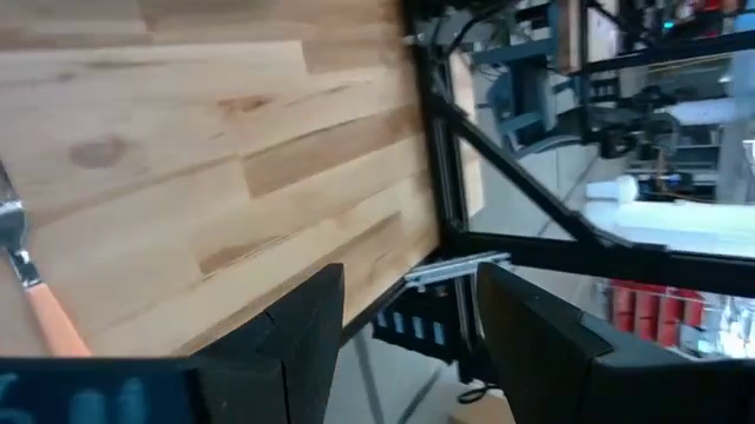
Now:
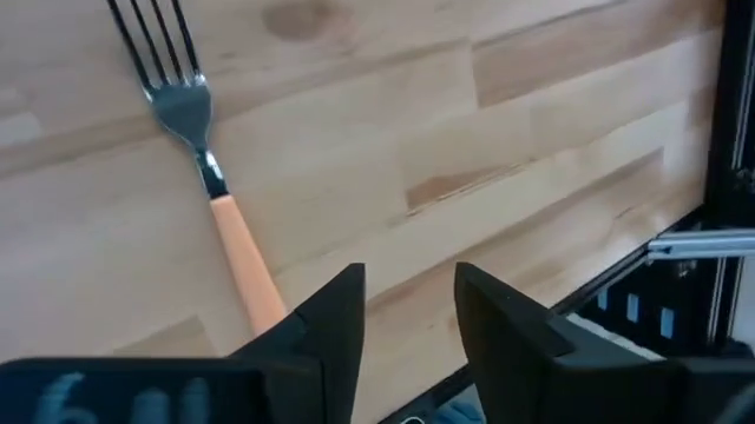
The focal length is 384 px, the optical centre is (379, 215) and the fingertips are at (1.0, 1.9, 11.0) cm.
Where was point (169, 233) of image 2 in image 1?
out of view
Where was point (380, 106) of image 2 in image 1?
[171, 205]
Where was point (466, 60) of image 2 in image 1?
[238, 169]
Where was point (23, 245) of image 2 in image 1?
out of view
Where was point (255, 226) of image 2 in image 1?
[68, 304]
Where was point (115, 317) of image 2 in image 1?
out of view
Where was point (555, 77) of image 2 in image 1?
[308, 172]
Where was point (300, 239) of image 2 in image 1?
[111, 308]
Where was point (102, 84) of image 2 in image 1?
out of view
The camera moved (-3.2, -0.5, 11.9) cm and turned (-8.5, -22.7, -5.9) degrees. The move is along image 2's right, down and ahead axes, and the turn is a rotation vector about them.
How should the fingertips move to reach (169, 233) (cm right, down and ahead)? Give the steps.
In image 1: out of view, so can't triangulate
Depth by eye ≈ 16.9 cm
Right of the camera ≈ -9.4 cm
Down from the camera ≈ 0.8 cm
From the fingertips = (right, down, depth) - fingertips = (-9.4, 0.8, 16.9) - (1.0, 1.9, 11.0) = (-10.4, -1.1, 5.9) cm
Is that point where the fingertips would close? no
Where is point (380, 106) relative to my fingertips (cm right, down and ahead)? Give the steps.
In image 1: (171, 205)
Lens distortion: small, but the point shifts too little to triangulate reliably
Depth by eye ≈ 20.6 cm
Right of the camera = (x - centre x) · depth / focal length = (380 - 379) · 20.6 / 384 = 0.1 cm
Down from the camera = (y - centre y) · depth / focal length = (106 - 215) · 20.6 / 384 = -5.8 cm
From the fingertips = (right, down, depth) - fingertips = (0.1, -5.8, 20.6) - (1.0, 1.9, 11.0) = (-0.9, -7.7, 9.6) cm
Is that point where the fingertips would close? no
